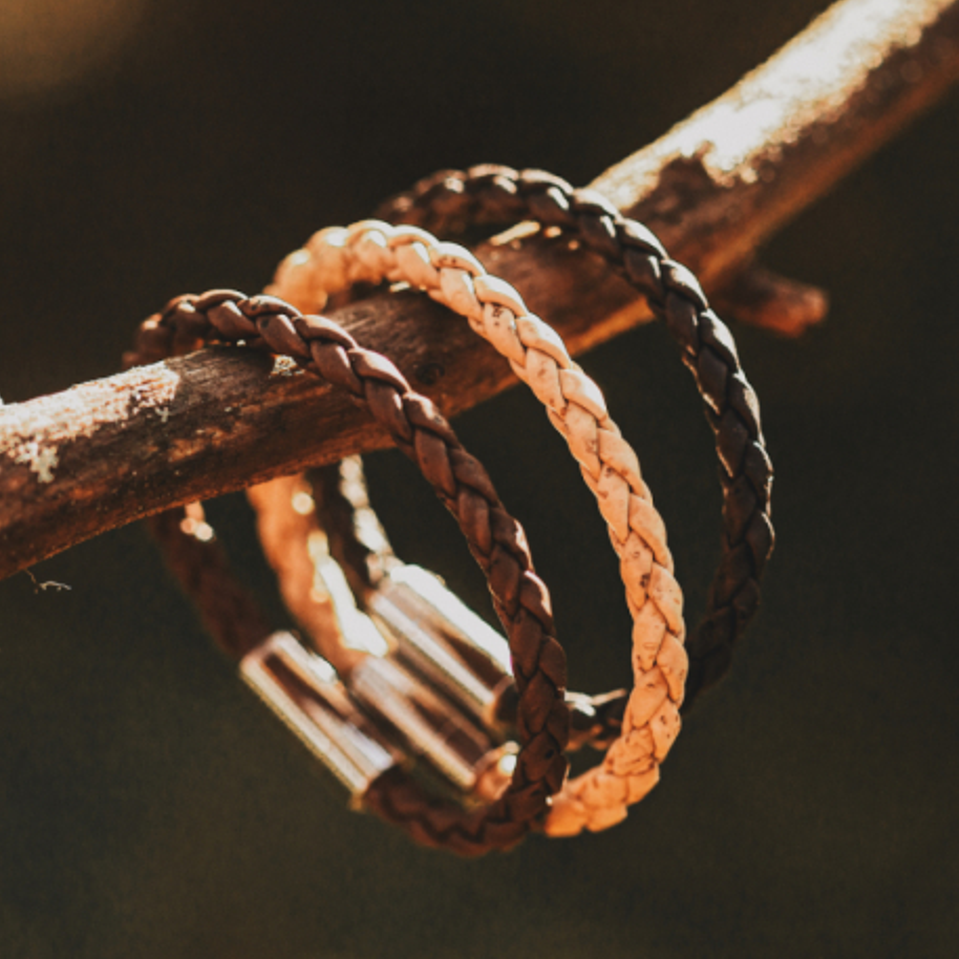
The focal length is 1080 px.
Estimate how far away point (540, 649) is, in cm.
10.6
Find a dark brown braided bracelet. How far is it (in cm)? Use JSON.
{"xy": [458, 500], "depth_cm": 10.7}
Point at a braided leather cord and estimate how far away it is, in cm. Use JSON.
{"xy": [597, 469], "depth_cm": 11.1}
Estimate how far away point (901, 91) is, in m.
0.168
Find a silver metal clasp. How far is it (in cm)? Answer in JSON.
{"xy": [320, 712], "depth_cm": 13.4}
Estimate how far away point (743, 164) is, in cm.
15.0
